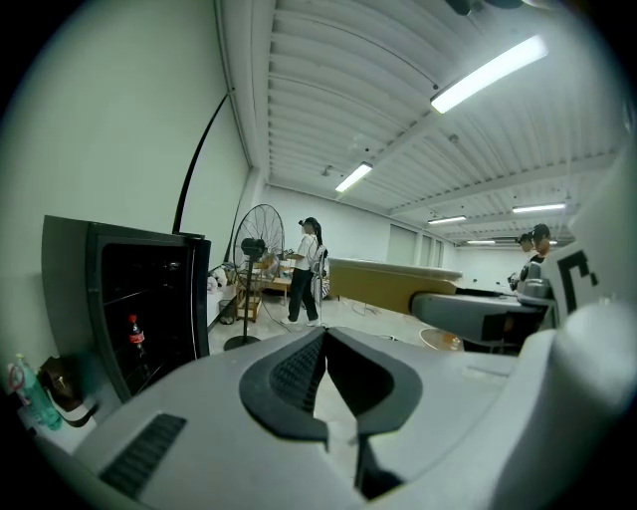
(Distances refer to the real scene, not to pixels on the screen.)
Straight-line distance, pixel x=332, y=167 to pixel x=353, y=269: three hundred thirty-two centimetres.
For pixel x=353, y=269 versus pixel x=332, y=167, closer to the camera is pixel x=353, y=269.
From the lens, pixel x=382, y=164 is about two hundred twenty-three centimetres away.
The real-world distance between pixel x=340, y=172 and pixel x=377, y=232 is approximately two hundred twenty-five centimetres.
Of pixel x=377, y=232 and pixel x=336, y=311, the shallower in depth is pixel x=336, y=311.
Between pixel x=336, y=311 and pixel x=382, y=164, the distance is two hundred eighty-five centimetres.
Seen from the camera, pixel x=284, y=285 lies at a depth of two hundred seventy-nine centimetres.
